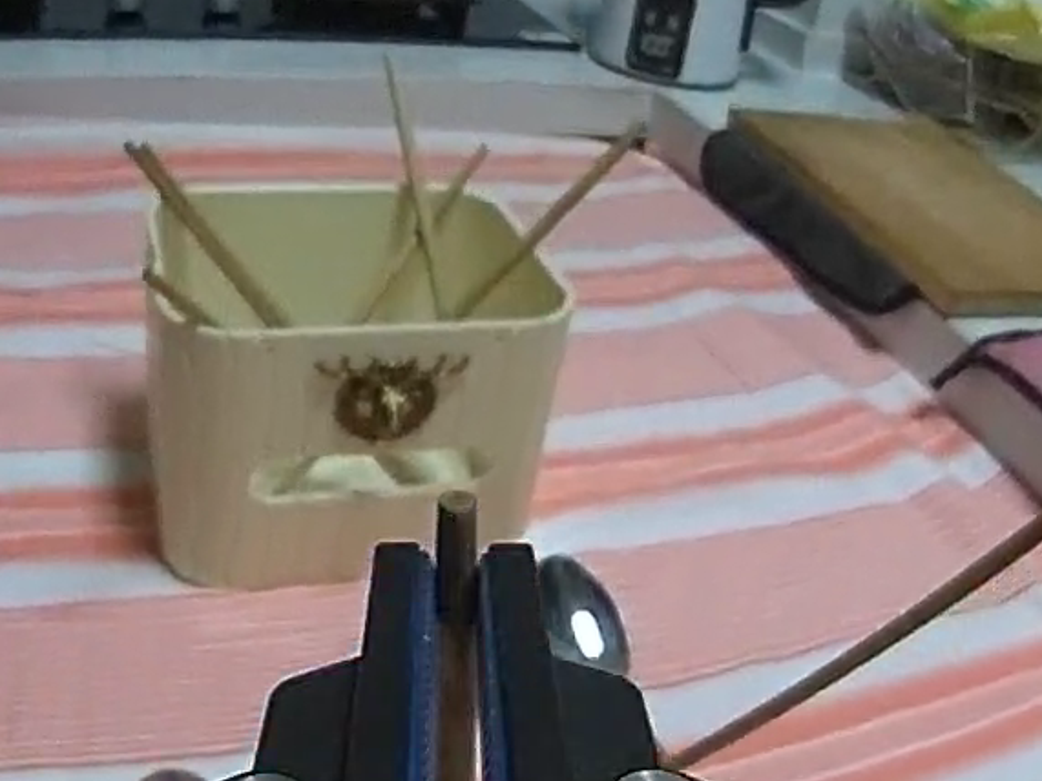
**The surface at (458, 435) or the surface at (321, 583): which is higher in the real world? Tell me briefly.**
The surface at (458, 435) is higher.

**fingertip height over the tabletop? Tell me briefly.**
The tips are 9.3 in up.

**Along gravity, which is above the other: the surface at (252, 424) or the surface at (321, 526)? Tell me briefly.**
The surface at (252, 424) is higher.

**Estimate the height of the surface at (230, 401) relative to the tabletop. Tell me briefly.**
Its height is 3.6 in.

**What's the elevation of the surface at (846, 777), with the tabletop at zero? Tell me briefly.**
Its height is 0.0 in.

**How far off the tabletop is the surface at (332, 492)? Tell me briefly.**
It's 1.7 in up.

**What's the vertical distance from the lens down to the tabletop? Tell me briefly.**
It's 12.9 in up.

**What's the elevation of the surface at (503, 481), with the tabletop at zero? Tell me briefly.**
It's 1.7 in up.

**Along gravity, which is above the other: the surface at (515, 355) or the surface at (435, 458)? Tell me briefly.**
The surface at (515, 355) is higher.

